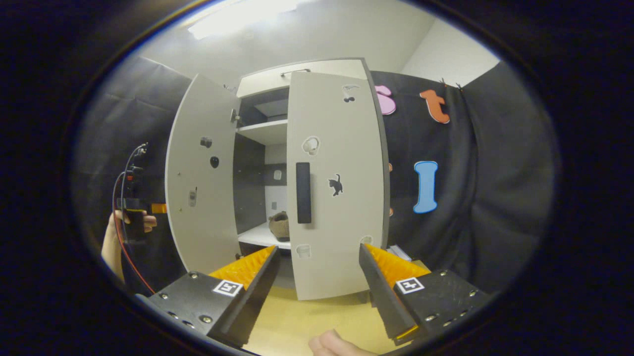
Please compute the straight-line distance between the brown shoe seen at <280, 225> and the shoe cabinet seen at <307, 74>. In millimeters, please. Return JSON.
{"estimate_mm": 551}
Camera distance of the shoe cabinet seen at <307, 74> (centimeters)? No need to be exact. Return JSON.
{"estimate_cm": 36}
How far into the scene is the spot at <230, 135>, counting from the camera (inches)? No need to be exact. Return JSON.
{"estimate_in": 19}
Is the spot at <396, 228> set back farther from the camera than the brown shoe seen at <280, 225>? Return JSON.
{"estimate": true}
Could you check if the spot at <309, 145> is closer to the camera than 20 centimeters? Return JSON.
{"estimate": false}
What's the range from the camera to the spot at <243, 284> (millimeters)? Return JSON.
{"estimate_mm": 72}
